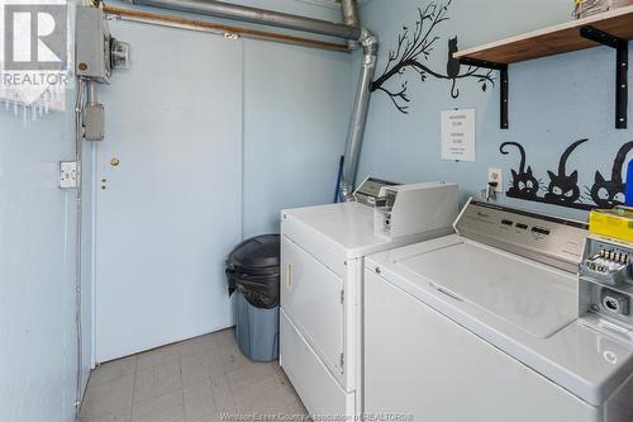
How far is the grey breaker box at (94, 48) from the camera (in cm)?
176.3
